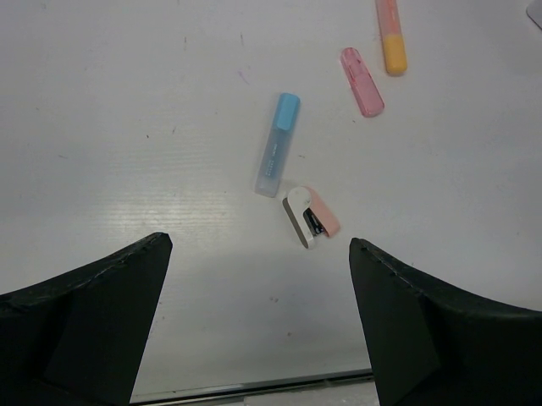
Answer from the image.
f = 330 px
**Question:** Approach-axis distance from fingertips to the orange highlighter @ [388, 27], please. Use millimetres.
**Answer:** About 333 millimetres.

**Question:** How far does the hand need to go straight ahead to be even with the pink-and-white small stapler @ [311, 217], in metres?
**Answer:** About 0.129 metres.

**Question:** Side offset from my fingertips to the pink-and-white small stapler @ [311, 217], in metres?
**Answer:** Right: 0.047 metres.

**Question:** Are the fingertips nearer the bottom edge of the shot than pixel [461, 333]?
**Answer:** No.

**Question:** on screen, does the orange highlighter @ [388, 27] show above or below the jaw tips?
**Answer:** Above.

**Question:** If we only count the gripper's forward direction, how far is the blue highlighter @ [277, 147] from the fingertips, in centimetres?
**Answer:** About 19.6 centimetres.

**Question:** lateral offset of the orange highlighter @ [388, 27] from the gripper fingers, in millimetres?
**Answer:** Right: 143 millimetres.

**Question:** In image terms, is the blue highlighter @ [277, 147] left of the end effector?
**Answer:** No.

